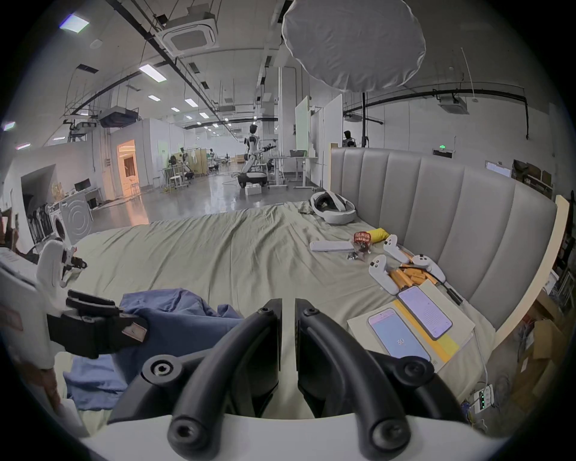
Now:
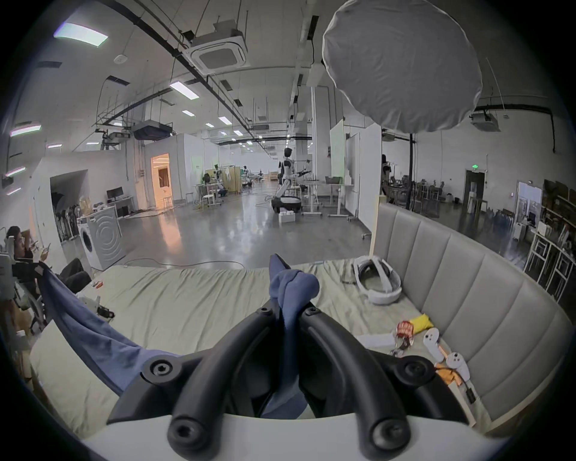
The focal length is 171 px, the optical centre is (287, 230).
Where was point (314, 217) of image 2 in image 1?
[280, 189]
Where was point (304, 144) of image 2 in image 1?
[271, 125]
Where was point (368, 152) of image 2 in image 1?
[330, 124]
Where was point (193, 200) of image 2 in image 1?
[160, 184]
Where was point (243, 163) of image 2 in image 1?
[209, 146]
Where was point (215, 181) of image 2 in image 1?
[181, 163]
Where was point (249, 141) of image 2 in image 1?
[215, 124]
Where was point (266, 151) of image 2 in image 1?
[232, 133]
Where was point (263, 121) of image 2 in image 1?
[229, 103]
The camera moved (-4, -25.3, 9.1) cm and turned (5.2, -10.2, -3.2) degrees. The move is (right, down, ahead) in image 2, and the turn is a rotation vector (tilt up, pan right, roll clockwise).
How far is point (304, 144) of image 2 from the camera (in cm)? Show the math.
In image 1: (271, 125)
Lens distortion: too large to triangulate
Depth ≈ 603.8 cm
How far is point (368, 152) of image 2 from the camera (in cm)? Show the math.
In image 1: (330, 124)
Lens distortion: too large to triangulate
Depth ≈ 241.9 cm
